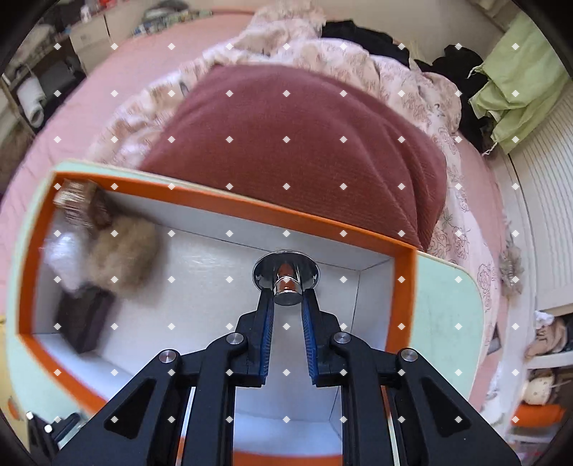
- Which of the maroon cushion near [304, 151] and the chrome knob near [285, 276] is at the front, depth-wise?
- Closer: the chrome knob
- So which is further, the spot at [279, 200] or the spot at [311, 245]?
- Farther: the spot at [279, 200]
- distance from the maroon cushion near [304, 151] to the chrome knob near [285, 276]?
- Roughly 0.091 m in a straight line.
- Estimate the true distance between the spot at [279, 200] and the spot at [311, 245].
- Approximately 0.045 m.
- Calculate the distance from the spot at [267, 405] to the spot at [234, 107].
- About 0.234 m.
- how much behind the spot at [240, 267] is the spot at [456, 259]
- That's about 0.088 m.
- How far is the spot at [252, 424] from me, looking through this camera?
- Roughly 0.119 m.
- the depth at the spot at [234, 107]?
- 0.159 m from the camera.
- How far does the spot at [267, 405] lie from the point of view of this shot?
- Around 0.126 m.
